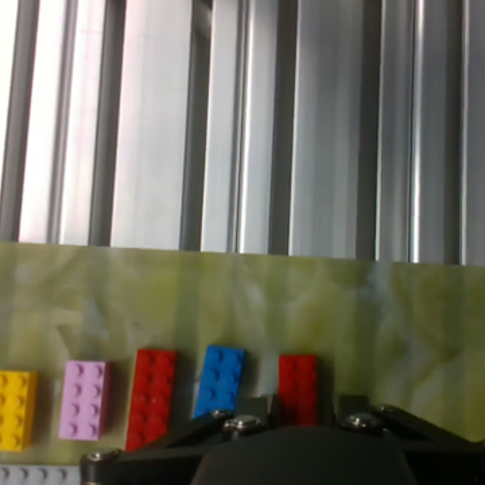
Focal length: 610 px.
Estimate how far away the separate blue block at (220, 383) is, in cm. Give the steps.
Real size: about 1.5 cm
Opposite edges: (201, 380), (237, 387)
Size in the image = sqrt((237 - 201)^2 + (387 - 380)^2) = 37 px
Distance = focal length * real size / size in the image = 610 * 1.5 / 37 = 24.7 cm
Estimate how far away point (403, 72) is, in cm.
28.8
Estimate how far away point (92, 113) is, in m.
0.279
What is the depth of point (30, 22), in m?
0.283
